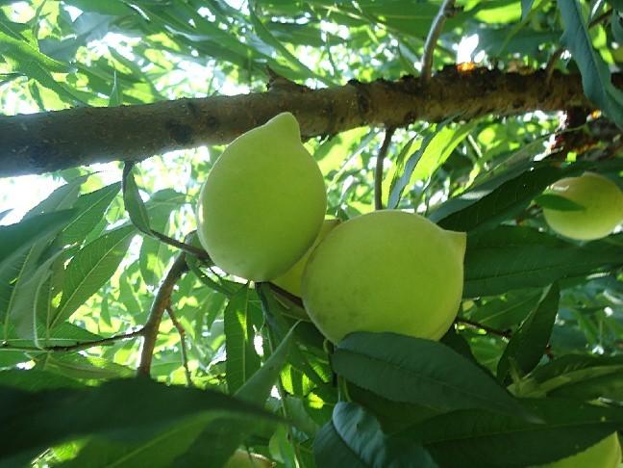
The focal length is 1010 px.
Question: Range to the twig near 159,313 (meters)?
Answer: 0.426m

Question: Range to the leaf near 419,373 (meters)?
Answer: 0.326m

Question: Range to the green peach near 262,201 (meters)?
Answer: 0.384m

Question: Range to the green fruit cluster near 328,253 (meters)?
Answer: 0.389m

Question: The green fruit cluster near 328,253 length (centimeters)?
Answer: 10.8cm

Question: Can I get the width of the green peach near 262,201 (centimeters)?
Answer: 4.8cm

